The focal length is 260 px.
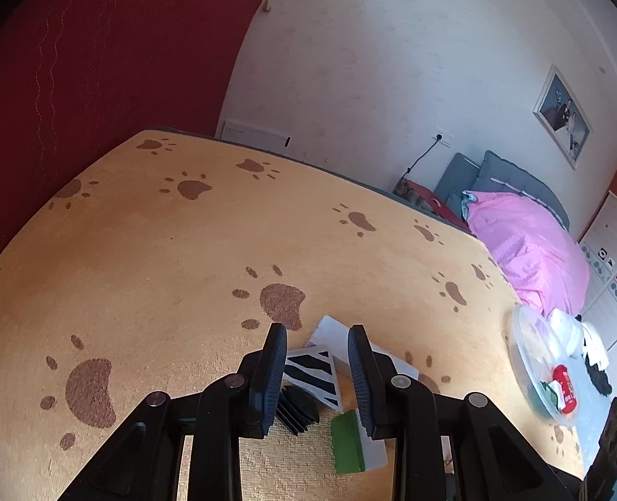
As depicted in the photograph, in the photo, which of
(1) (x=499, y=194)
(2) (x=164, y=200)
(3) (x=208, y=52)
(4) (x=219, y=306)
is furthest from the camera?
(1) (x=499, y=194)

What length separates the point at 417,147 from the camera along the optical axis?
152.1 cm

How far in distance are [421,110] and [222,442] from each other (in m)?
1.770

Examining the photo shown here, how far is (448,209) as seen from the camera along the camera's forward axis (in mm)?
1465

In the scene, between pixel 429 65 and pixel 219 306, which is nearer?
pixel 219 306

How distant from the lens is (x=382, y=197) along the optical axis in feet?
1.506

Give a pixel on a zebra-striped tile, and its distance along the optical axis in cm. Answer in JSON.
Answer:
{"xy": [312, 374], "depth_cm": 12.8}

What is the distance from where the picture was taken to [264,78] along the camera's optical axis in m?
1.218

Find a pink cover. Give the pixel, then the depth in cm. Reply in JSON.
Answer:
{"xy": [527, 247], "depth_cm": 97.8}

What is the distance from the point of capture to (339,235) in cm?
30.2

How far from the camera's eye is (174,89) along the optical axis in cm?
47.9

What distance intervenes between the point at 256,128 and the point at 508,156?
6.150 ft

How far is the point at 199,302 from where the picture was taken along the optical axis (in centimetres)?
17.2

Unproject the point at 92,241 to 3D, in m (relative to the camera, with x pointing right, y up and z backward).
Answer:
(-0.182, 0.010, -0.166)

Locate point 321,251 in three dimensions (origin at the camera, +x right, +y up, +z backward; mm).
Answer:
(13, -1, -267)

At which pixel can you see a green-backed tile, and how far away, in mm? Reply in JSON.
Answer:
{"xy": [351, 442], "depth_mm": 113}

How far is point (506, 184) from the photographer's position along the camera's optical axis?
4.699 feet

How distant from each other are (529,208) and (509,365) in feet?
5.311

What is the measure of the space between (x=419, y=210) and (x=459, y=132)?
1.434 meters

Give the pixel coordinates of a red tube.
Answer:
[563, 383]

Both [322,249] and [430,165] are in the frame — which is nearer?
[322,249]
